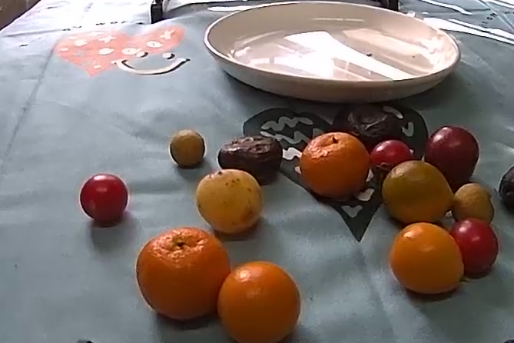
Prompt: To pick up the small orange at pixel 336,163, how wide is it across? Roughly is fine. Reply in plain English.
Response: The real-world width of the small orange at pixel 336,163 is close to 4 cm.

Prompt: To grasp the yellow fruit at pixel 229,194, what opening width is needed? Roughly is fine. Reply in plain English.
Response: To grasp the yellow fruit at pixel 229,194, the gripper must open about 4 cm.

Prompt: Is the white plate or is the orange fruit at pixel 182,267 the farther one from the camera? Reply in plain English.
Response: Of the white plate and the orange fruit at pixel 182,267, the camera is farther from the white plate.

